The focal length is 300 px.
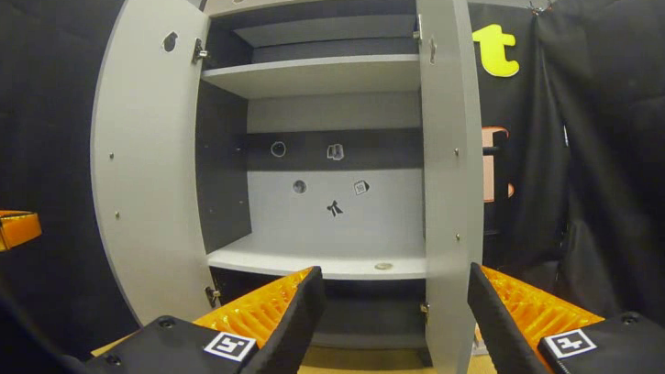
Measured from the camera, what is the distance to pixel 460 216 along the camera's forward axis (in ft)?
0.835

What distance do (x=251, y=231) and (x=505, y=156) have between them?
90.8 centimetres

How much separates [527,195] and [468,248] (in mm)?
911

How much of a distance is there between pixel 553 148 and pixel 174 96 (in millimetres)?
1172

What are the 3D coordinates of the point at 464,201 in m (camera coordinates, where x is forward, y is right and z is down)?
(0.240, 0.115, 0.017)

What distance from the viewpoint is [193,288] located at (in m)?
0.494

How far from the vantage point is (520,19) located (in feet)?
2.858

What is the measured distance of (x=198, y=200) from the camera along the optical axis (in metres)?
0.560

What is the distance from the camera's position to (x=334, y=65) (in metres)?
0.488

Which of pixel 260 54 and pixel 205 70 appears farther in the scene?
pixel 260 54

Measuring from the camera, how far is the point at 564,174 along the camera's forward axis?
32.89 inches

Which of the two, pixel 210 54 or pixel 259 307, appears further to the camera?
pixel 210 54

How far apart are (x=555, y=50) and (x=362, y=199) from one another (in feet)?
3.181

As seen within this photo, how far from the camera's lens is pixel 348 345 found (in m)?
0.566

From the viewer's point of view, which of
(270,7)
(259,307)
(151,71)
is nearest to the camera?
(259,307)

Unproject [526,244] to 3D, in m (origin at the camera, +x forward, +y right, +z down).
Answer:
(0.924, 0.710, 0.277)

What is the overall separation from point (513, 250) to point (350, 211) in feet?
2.265

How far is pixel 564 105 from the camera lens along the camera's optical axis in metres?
0.788

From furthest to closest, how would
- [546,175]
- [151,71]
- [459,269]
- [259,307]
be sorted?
[546,175] > [151,71] > [459,269] > [259,307]

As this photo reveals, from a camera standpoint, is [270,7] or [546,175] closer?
[270,7]

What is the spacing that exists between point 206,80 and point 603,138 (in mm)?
1133

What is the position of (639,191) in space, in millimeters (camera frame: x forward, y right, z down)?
(499, 864, 62)

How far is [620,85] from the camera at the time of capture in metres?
0.492
